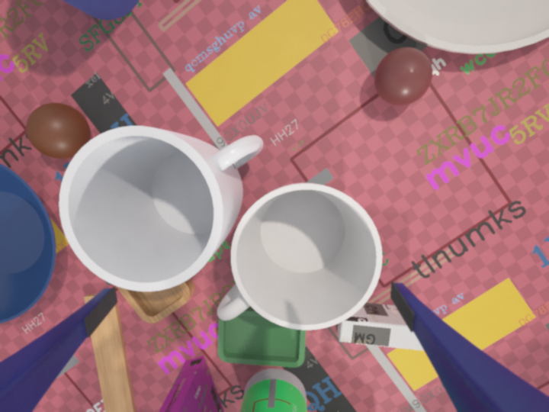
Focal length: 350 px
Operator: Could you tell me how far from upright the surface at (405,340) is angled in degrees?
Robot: 90°
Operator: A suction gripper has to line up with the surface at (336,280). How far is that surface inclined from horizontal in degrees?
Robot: 83°
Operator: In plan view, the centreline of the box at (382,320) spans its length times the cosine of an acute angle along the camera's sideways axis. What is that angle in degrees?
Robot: 5°
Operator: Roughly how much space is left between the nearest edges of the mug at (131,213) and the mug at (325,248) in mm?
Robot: 5 mm
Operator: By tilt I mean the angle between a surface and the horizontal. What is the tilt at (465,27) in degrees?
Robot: 16°
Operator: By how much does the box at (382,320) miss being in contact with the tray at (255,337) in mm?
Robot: 24 mm
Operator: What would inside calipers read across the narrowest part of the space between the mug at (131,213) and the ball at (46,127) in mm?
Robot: 47 mm
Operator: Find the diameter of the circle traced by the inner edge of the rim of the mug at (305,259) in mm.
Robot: 86 mm
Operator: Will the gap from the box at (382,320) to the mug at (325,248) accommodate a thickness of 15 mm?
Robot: Yes
